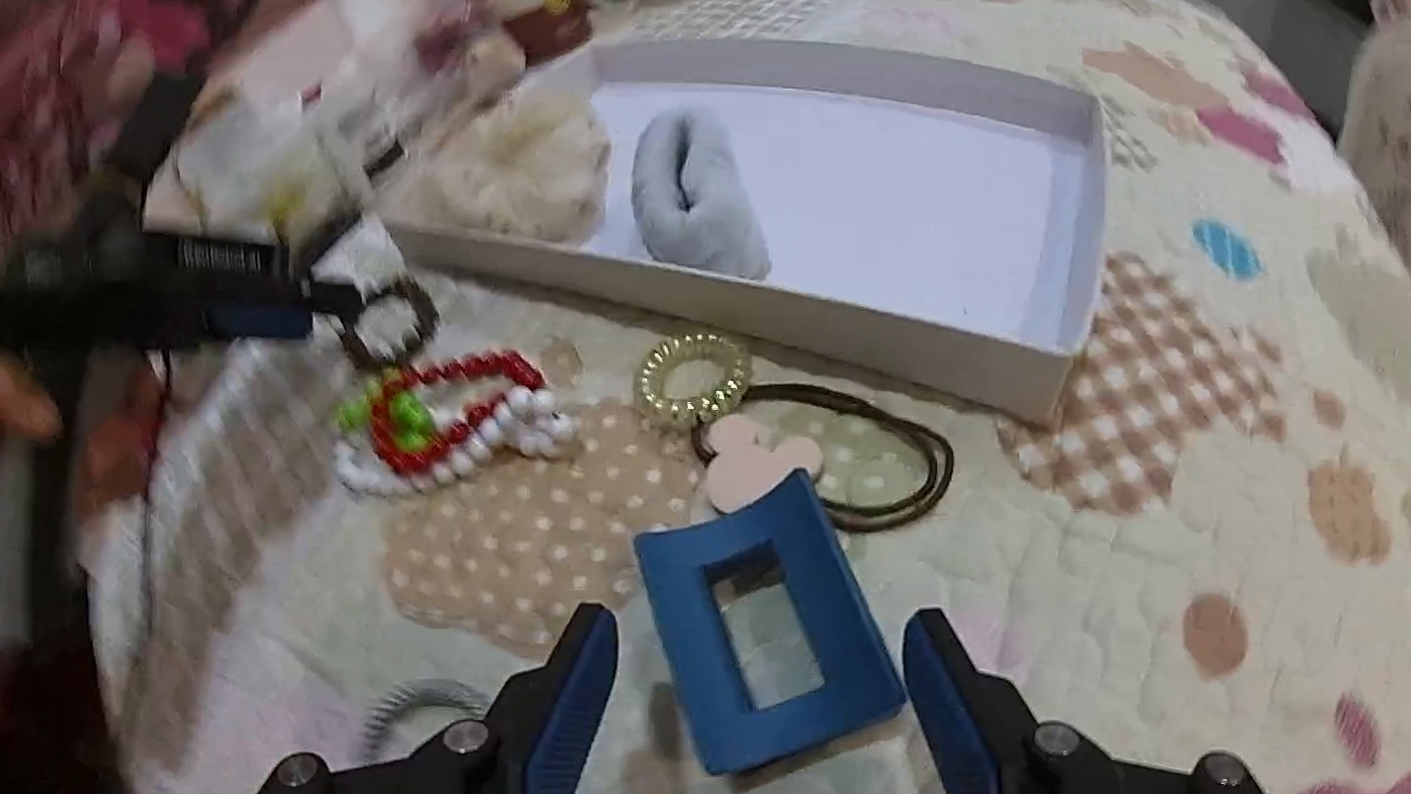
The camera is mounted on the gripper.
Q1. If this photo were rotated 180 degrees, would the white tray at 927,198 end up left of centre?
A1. yes

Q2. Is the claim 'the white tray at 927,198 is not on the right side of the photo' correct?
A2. no

